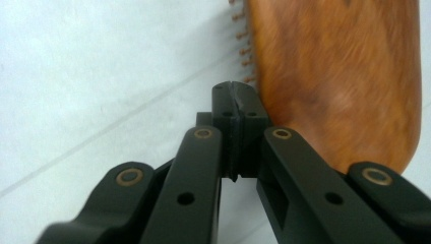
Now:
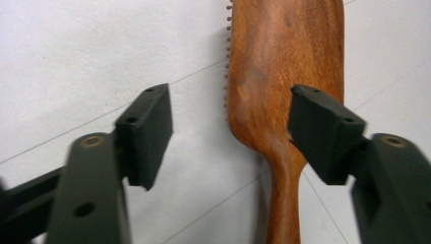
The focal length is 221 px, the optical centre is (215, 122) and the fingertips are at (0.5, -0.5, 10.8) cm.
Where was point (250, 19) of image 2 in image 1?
[283, 8]
